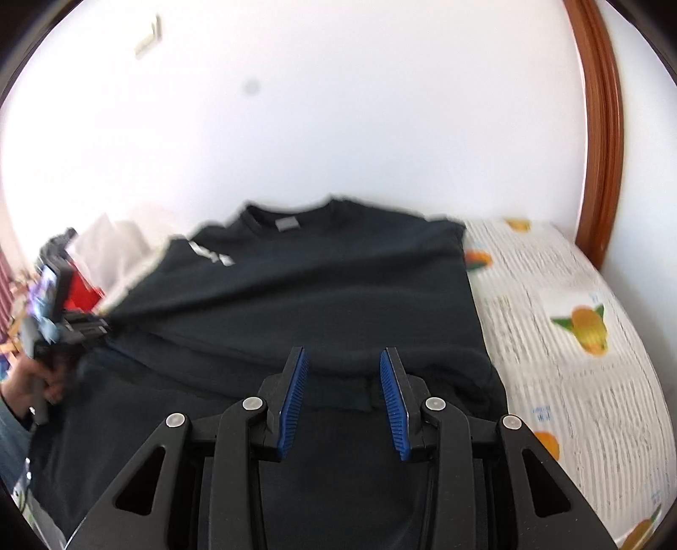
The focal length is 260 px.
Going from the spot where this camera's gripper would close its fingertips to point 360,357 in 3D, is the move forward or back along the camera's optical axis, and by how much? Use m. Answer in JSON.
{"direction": "forward", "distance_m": 0.045}

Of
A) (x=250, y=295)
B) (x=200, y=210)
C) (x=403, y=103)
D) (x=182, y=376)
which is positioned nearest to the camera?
(x=182, y=376)

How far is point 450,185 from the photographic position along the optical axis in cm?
37.1

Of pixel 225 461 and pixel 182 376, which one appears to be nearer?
pixel 225 461

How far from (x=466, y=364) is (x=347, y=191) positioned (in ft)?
1.112

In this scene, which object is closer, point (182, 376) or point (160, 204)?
point (182, 376)

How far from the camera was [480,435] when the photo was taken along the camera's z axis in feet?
0.208

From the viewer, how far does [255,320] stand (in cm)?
23.5

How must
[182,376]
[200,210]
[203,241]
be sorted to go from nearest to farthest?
[182,376]
[203,241]
[200,210]

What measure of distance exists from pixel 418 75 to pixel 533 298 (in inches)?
13.43

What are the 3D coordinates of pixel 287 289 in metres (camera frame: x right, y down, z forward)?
(-0.056, 0.002, 0.258)

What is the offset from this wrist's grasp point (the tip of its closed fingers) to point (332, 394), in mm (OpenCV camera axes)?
(-8, 38, 39)

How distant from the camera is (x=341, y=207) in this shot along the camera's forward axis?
1.268 ft

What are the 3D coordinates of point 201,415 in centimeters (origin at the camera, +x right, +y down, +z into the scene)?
(-10.5, 9.6, 15.5)

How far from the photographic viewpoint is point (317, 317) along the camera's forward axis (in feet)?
0.717

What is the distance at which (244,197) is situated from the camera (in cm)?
43.9

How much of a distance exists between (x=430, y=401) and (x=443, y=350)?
9.2 centimetres

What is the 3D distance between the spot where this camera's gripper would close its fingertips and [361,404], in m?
0.052

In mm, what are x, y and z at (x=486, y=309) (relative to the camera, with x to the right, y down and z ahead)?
(143, 22, 230)

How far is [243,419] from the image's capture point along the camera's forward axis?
6.6 cm

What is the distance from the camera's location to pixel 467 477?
0.045 m

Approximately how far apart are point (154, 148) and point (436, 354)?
61.8cm

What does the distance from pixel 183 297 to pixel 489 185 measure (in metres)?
0.480

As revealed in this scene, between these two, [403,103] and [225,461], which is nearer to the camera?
[225,461]

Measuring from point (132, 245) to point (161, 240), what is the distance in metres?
0.114

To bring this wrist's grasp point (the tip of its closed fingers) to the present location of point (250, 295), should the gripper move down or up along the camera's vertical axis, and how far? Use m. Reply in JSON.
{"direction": "up", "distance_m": 0.027}

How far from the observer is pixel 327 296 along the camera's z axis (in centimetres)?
23.8
